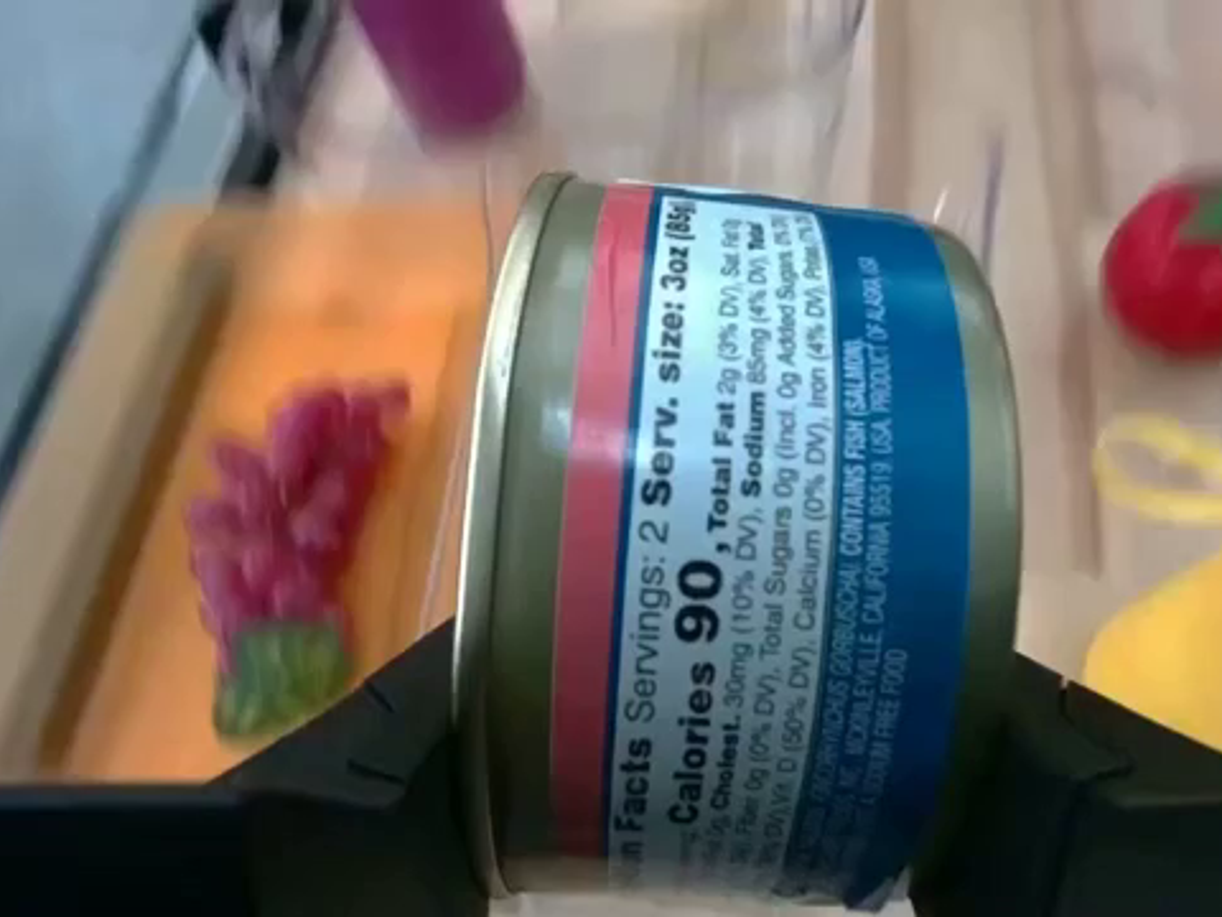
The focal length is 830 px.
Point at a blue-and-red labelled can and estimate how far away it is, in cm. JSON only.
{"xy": [742, 536], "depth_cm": 6.4}
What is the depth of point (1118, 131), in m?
0.365
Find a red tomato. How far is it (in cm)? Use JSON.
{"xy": [1215, 250], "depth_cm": 27.3}
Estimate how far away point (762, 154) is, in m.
0.398
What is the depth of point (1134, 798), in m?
0.055
